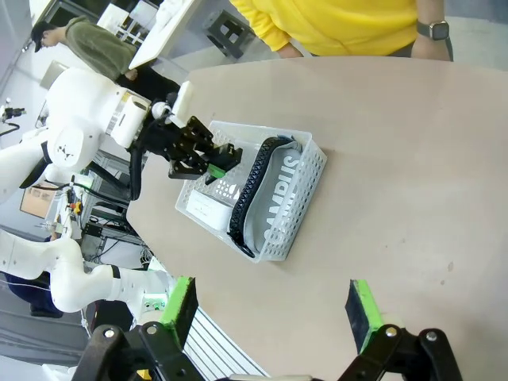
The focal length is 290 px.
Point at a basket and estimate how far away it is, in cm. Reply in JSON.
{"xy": [309, 185], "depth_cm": 46.1}
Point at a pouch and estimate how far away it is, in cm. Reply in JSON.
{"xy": [278, 194], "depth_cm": 45.1}
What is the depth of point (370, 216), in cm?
39.8
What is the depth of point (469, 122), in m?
0.320
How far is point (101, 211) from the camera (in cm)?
236.8
